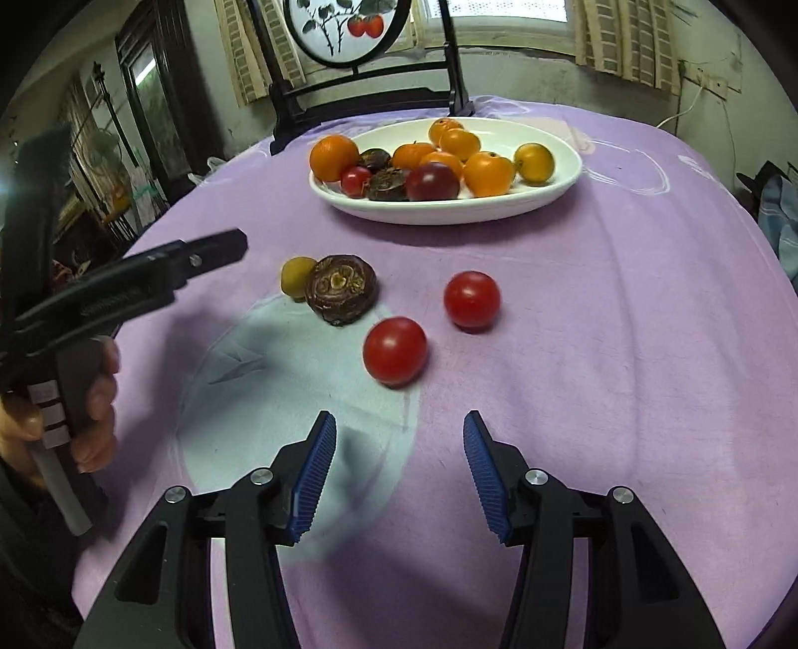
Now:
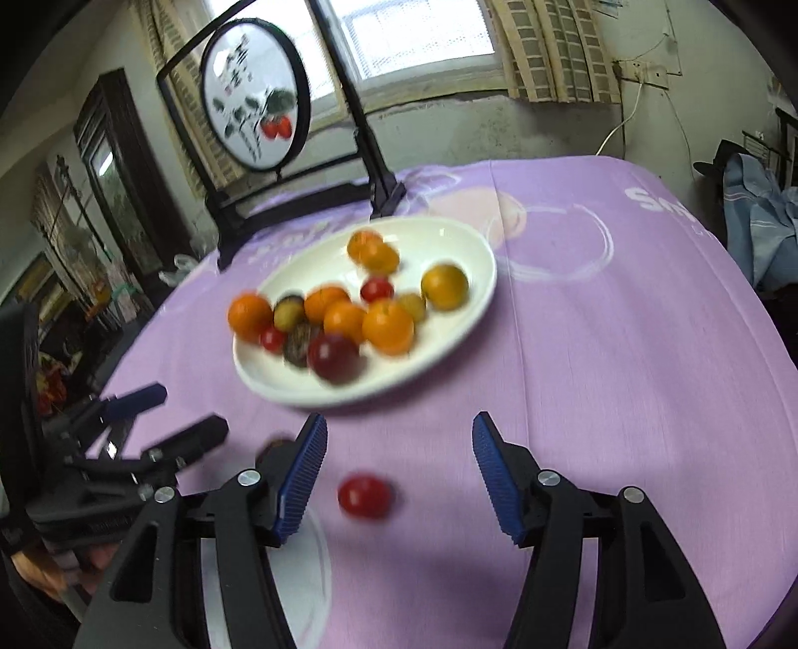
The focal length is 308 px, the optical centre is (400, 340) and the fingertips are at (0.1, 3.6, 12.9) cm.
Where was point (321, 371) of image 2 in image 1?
[421, 195]
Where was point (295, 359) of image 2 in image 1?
[384, 190]
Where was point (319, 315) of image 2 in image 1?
[413, 160]
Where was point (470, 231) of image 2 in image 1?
[552, 136]
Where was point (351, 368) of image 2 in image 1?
[452, 197]
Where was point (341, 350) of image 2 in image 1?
[444, 179]
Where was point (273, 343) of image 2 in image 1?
[356, 180]
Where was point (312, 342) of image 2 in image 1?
[412, 172]
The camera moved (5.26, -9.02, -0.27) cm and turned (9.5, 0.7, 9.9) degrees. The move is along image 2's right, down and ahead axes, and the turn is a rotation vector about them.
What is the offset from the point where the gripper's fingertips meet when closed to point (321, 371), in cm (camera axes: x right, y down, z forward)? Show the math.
Match in image 1: (421, 195)
Lens distortion: too large to triangulate
Depth ≈ 20.9 cm
Right of the camera ≈ -5.5 cm
Down from the camera ≈ 2.2 cm
Offset = (right, down, depth) − fingertips = (-5.5, 2.2, 20.9) − (0.1, 3.6, 12.9) = (-5.6, -1.4, 8.0) cm
Is that point where the fingertips would close? no
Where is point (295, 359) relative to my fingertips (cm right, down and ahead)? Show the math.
Match in image 1: (384, 190)
Lens distortion: too large to triangulate
Depth ≈ 23.7 cm
Right of the camera ≈ -8.5 cm
Down from the camera ≈ 1.5 cm
Offset = (right, down, depth) − fingertips = (-8.5, 1.5, 23.7) − (0.1, 3.6, 12.9) = (-8.6, -2.1, 10.8) cm
Is that point where the fingertips would close? no
